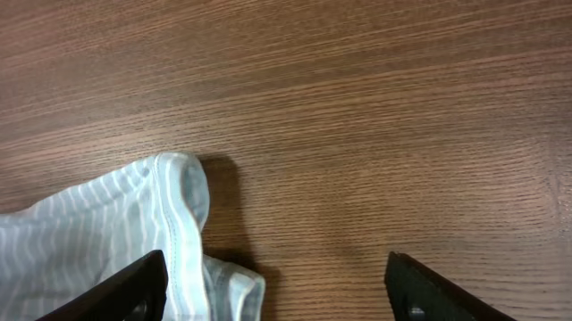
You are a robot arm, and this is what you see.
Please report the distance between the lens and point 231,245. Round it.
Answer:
17 centimeters
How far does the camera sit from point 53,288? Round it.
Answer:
19 centimeters
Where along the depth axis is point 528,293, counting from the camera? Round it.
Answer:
14 centimeters
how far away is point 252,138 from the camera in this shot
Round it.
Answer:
18 centimeters
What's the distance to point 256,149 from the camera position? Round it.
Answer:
17 centimeters
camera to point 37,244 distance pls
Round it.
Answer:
20 centimeters
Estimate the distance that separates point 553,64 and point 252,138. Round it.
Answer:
16 centimeters
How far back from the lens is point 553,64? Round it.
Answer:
15 centimeters
